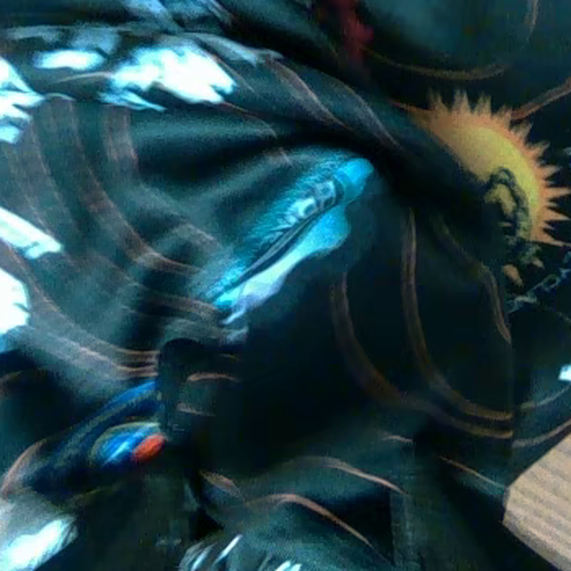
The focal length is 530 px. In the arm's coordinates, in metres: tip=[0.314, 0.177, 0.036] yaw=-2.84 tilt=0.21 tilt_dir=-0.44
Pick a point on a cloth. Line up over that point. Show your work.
Cloth: at (217, 225)
Spot straight below the gripper: (291, 476)
Gap right in the picture ≈ -0.019 m
Gap up in the picture ≈ 0.043 m
Picture right, in the arm's axes = (cos(yaw), sin(yaw)) = (cos(-2.84), sin(-2.84)) = (-0.955, -0.297)
Picture up, in the arm's axes = (-sin(yaw), cos(yaw)) = (0.297, -0.955)
Move = gap right × picture right + gap up × picture up = -0.019 × (-0.955, -0.297) + 0.043 × (0.297, -0.955) = (0.031, -0.035) m
Target = tip + move = (0.314, 0.177) + (0.031, -0.035) = (0.345, 0.142) m
Distance to move = √(0.031² + (-0.035)²) = 0.047 m
Lined up before moving (within 0.02 m)? 0.047 ≥ 0.02, so no
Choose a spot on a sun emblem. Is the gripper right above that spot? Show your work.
Sun emblem: at (478, 131)
Spot straight below the gripper: (291, 476)
Gap right in the picture ≈ 0.031 m
Gap up in the picture ≈ 0.062 m
Picture right, in the arm's axes = (cos(yaw), sin(yaw)) = (cos(-2.84), sin(-2.84)) = (-0.955, -0.297)
Picture up, in the arm's axes = (-sin(yaw), cos(yaw)) = (0.297, -0.955)
Move = gap right × picture right + gap up × picture up = 0.031 × (-0.955, -0.297) + 0.062 × (0.297, -0.955) = (-0.011, -0.068) m
Target = tip + move = (0.314, 0.177) + (-0.011, -0.068) = (0.303, 0.109) m
Distance to move = √((-0.011)² + (-0.068)²) = 0.069 m
Lined up (within 0.02 m)? 0.069 ≥ 0.02, so no
